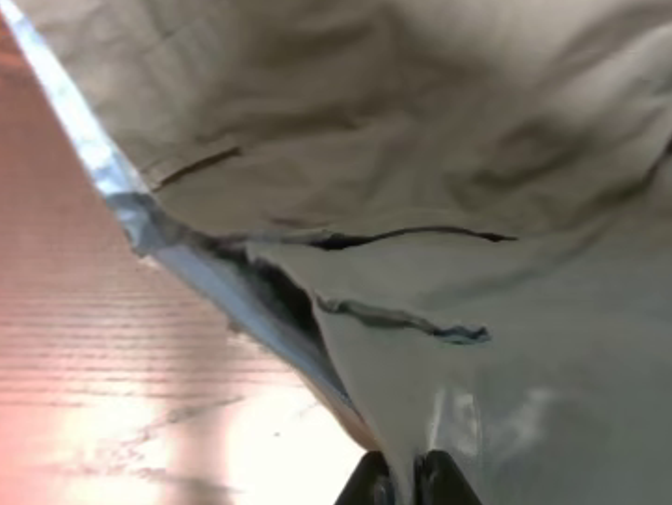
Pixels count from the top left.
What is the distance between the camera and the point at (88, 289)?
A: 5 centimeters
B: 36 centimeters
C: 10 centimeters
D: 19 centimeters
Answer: B: 36 centimeters
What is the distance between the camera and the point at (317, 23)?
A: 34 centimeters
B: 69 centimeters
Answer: A: 34 centimeters
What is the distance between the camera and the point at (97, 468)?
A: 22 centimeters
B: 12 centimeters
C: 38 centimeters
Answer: C: 38 centimeters
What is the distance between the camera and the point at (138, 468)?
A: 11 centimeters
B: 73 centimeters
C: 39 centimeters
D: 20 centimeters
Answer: C: 39 centimeters
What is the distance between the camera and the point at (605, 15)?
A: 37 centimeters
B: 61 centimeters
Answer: A: 37 centimeters
